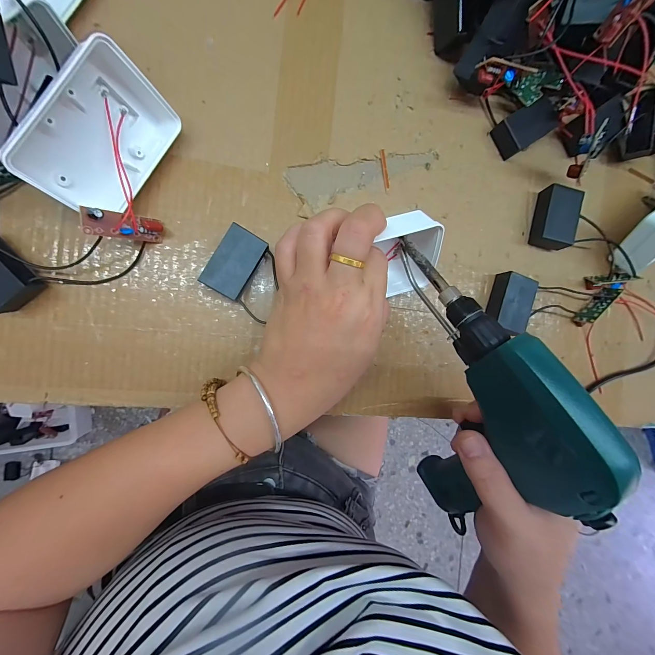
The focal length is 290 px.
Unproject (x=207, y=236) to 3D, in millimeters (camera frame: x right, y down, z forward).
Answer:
(-89, -67, 212)

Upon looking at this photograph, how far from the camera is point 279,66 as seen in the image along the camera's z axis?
0.726 ft

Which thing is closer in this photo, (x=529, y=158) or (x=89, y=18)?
(x=89, y=18)

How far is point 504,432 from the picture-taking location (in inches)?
6.52

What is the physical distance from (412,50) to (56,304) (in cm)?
33.6

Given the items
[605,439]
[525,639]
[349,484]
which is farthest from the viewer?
[349,484]

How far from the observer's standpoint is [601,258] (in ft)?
0.882

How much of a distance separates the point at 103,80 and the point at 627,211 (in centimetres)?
43.9

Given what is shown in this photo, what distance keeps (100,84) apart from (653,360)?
0.499m

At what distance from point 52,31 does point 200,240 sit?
12.8 cm

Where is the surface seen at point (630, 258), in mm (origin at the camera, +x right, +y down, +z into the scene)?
(263, -60, 249)

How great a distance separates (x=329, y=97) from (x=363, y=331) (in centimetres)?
19.7

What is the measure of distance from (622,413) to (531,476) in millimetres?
203

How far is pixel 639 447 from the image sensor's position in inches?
52.73

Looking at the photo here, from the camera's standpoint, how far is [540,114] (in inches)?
9.40

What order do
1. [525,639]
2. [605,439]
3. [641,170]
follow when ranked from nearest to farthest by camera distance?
[605,439], [525,639], [641,170]

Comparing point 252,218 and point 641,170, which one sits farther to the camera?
point 641,170

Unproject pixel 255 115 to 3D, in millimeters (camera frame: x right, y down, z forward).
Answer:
(-54, -161, 218)

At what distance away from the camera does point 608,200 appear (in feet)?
0.892

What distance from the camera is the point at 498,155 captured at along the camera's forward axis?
0.829ft

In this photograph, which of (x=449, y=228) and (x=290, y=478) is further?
(x=290, y=478)

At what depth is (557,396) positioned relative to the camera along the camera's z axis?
0.448 ft

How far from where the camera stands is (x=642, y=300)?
27.7 cm
